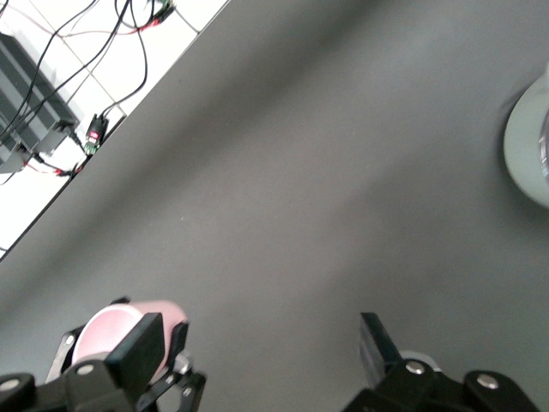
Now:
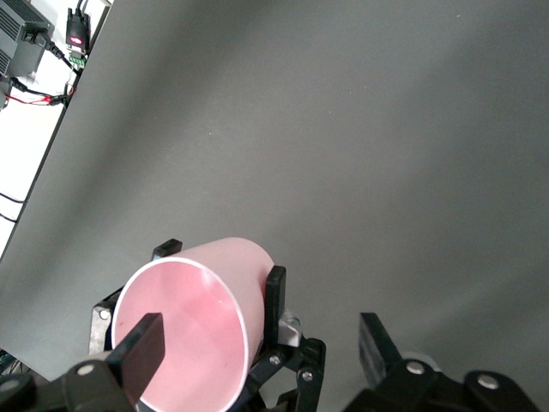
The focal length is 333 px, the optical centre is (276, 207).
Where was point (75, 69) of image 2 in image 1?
[87, 153]
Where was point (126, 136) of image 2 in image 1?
[114, 209]
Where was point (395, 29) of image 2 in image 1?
[325, 168]
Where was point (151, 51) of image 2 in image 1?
[148, 152]
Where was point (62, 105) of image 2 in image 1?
[68, 177]
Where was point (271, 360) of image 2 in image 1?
[166, 380]
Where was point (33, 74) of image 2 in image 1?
[52, 151]
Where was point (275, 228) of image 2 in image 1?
[223, 304]
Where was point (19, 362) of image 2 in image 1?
out of view
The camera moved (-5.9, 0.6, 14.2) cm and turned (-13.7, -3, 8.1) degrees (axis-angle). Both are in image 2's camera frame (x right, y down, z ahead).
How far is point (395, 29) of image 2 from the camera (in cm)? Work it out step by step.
Same point in image 1: (325, 168)
Lens distortion: small
Without the rotation = (325, 168) rotated by (13.7, 3, -8.1) degrees = (334, 74)
Parallax in x = 334 − 395 = -61 px
Pixels from centre = 334 − 276 = 58 px
Depth = (focal length × move right − pixels from centre × move ahead) / parallax = (333 × (-5.9) − 58 × 14.2) / (-61) = (-1964.7 − 823.6) / (-61) = -2788.3 / (-61) = 45.7 cm
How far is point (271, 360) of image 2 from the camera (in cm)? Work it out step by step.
Same point in image 1: (166, 380)
Lens distortion: small
Without the rotation = (166, 380) rotated by (13.7, 3, -8.1) degrees = (211, 298)
Parallax in y = 298 − 360 = -62 px
Pixels from centre = 298 − 207 = 91 px
Depth = (focal length × move down − pixels from centre × move ahead) / parallax = (333 × 0.6 − 91 × 14.2) / (-62) = (199.8 − 1292.2) / (-62) = -1092.4 / (-62) = 17.6 cm
